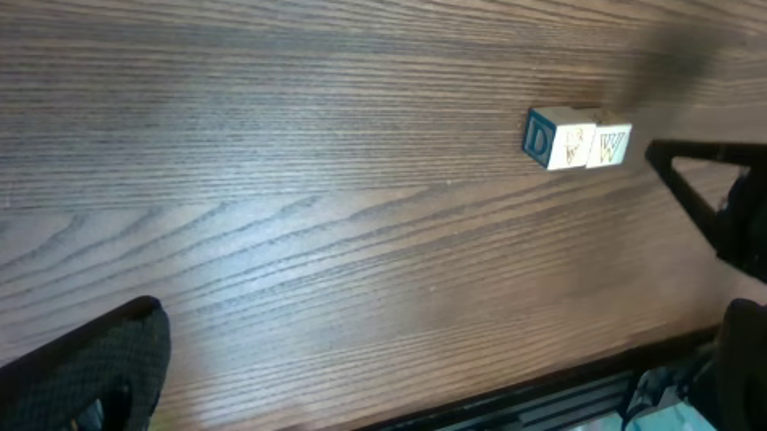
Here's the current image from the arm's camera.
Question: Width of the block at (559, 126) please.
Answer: about 0.040 m

